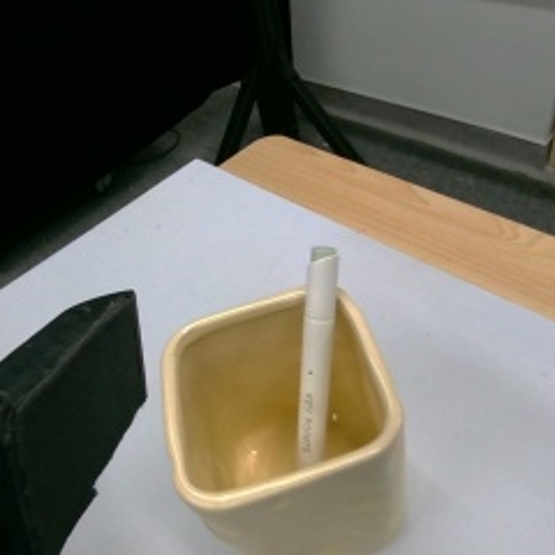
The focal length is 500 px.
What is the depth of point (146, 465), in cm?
28.6
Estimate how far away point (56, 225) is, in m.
1.530
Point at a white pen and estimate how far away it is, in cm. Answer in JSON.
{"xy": [322, 269], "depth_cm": 19.7}
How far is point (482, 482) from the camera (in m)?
0.256
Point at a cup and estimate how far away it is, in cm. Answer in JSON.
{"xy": [276, 507], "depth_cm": 16.3}
